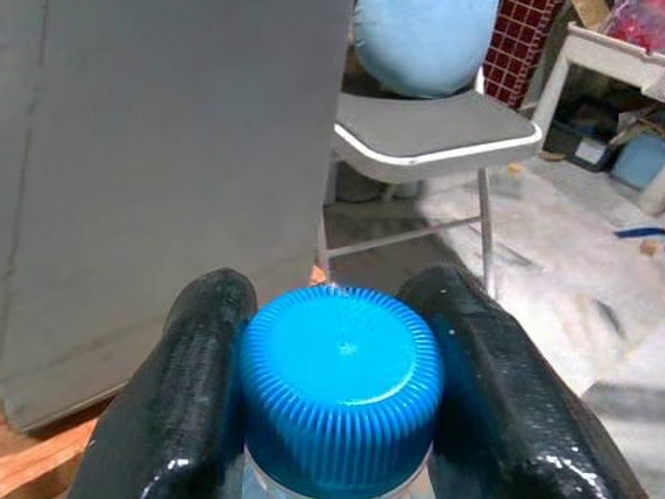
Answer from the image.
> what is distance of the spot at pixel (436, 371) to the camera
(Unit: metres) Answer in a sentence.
In this image, the depth of the spot at pixel (436, 371) is roughly 0.075 metres.
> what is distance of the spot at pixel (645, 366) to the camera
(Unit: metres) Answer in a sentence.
In this image, the depth of the spot at pixel (645, 366) is roughly 1.171 metres.
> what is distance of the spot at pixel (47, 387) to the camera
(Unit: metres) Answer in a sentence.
In this image, the depth of the spot at pixel (47, 387) is roughly 0.589 metres.
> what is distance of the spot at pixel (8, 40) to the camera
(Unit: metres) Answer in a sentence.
In this image, the depth of the spot at pixel (8, 40) is roughly 0.386 metres.
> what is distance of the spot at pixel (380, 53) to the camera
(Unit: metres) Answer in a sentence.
In this image, the depth of the spot at pixel (380, 53) is roughly 0.982 metres.
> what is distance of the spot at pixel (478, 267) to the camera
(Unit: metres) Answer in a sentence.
In this image, the depth of the spot at pixel (478, 267) is roughly 1.336 metres.
